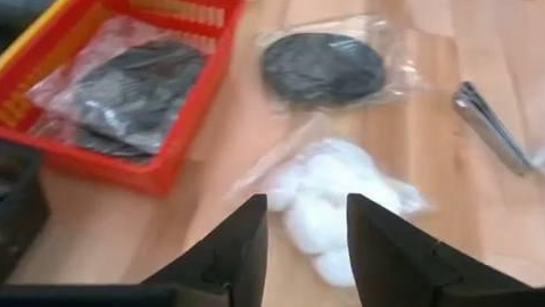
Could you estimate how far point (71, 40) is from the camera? 25.5 centimetres
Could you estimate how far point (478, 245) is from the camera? 22.2 centimetres
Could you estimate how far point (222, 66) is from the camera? 26.3 centimetres
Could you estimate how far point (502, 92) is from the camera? 29.4 centimetres
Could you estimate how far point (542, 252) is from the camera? 22.0 centimetres
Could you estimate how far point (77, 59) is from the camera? 24.9 centimetres
